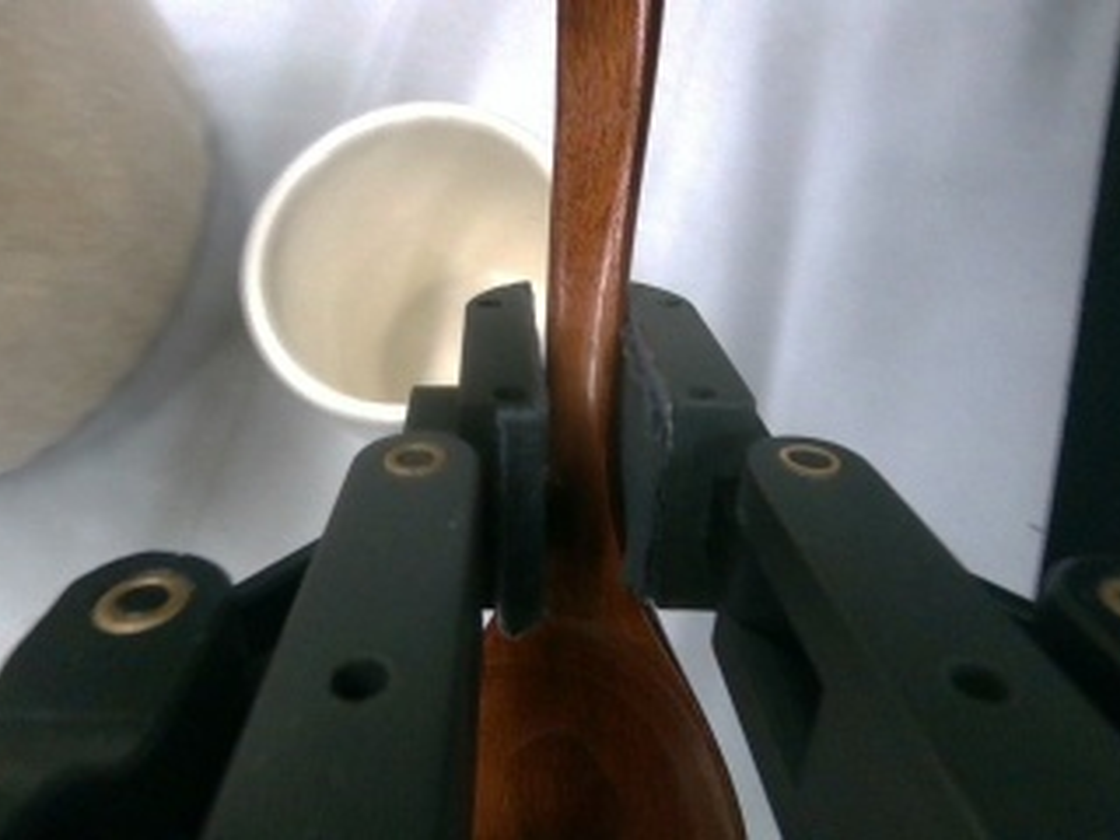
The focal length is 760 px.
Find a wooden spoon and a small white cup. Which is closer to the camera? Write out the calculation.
Wooden spoon: at (596, 750), depth ≈ 9.3 cm
Small white cup: at (400, 218), depth ≈ 16.9 cm
Compare the depths: 9.3 < 16.9
Closer: wooden spoon
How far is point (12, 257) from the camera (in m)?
0.148
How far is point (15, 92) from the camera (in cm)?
13.7
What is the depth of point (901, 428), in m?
0.183
